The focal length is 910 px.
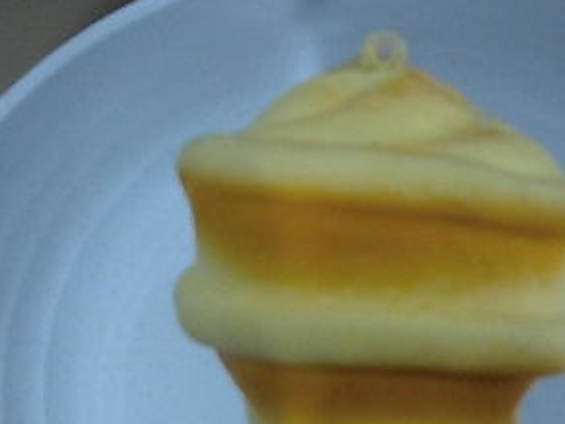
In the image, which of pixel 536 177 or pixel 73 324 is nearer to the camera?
pixel 536 177

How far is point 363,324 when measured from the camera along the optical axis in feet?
0.396

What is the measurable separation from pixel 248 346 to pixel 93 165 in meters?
0.074

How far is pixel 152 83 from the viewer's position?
17.3 cm

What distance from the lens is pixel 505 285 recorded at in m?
0.125

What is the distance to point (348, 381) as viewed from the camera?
12.1cm

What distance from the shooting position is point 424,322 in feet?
0.400

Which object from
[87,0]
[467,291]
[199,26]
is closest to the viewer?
[467,291]

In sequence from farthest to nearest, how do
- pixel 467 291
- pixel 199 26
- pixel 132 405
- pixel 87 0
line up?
pixel 132 405 → pixel 87 0 → pixel 199 26 → pixel 467 291

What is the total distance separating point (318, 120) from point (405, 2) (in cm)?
4.6

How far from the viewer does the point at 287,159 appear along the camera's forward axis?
0.121m

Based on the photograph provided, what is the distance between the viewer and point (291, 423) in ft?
0.403

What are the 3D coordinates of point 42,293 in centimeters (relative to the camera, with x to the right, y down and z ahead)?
(-5.0, 1.7, 19.5)

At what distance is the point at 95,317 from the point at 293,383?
89mm

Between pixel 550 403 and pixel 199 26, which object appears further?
pixel 550 403

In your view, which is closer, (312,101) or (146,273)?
(312,101)

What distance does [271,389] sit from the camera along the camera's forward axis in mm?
123

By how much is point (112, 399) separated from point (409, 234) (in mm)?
109

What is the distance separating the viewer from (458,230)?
0.398ft

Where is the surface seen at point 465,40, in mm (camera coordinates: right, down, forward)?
(35, -32, 169)

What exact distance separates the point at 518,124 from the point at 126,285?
8.9 cm

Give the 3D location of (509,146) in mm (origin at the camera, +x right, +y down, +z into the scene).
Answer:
(33, -10, 133)

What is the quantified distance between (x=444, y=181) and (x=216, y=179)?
0.101 ft
